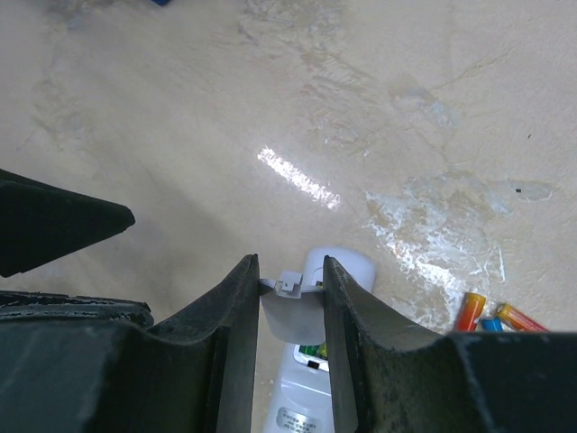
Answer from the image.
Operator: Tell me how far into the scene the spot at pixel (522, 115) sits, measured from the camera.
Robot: About 23.5 cm
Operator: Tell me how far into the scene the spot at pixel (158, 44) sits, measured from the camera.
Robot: About 30.9 cm
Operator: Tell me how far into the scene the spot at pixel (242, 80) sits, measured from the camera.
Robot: About 28.5 cm
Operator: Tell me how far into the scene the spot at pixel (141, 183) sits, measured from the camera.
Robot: About 28.7 cm
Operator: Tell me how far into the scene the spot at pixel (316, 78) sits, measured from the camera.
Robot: About 27.1 cm
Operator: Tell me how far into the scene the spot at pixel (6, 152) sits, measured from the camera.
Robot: About 32.3 cm
